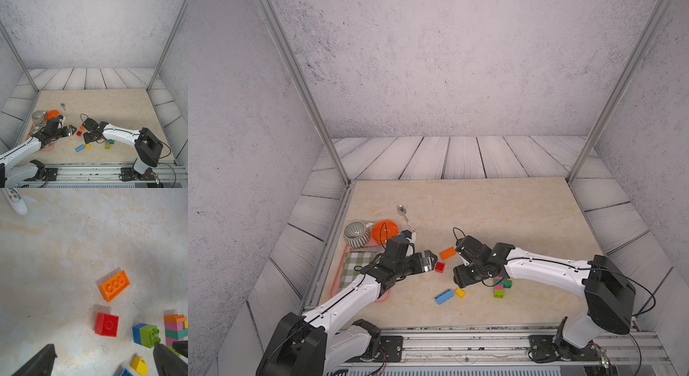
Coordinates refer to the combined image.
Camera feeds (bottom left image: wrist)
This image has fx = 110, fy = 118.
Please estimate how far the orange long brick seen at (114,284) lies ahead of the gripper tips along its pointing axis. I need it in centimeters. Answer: 11.1 cm.
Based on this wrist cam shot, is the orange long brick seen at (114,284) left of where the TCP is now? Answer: No.
